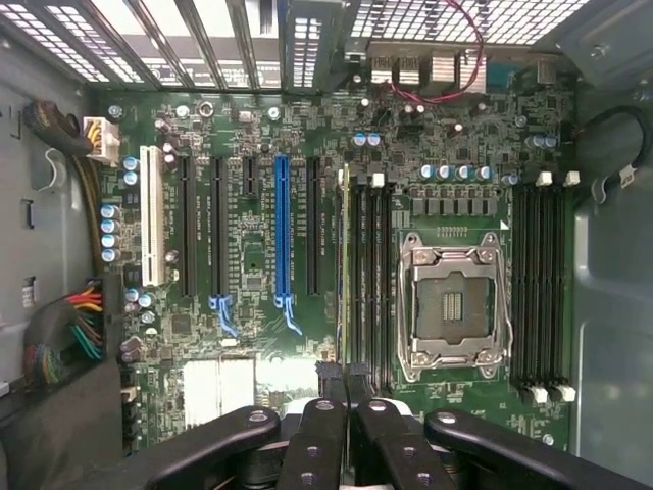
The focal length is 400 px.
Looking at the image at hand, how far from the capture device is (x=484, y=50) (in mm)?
243

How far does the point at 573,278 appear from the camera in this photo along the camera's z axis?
0.943ft

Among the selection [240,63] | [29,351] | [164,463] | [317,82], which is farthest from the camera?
[317,82]

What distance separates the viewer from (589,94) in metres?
0.269

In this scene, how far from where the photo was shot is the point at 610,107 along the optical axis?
25.0 cm

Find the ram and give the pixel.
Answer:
(345,264)

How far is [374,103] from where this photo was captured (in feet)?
0.884

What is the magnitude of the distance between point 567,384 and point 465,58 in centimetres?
23.2

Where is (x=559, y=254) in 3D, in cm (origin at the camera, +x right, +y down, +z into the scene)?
(16.6, 0.4, 28.2)

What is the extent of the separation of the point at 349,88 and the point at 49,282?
21.3 cm

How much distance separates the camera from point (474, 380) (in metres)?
0.283

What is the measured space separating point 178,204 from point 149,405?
0.134 m

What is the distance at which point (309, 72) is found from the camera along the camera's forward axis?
23.0cm

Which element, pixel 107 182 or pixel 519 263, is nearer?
pixel 107 182

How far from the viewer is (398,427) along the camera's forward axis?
3.83 inches

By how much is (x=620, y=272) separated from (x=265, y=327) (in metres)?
0.231

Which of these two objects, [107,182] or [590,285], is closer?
[107,182]

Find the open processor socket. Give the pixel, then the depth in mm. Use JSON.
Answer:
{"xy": [451, 306], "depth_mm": 277}

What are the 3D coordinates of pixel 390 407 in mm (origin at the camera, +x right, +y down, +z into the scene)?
(18, 43, 109)
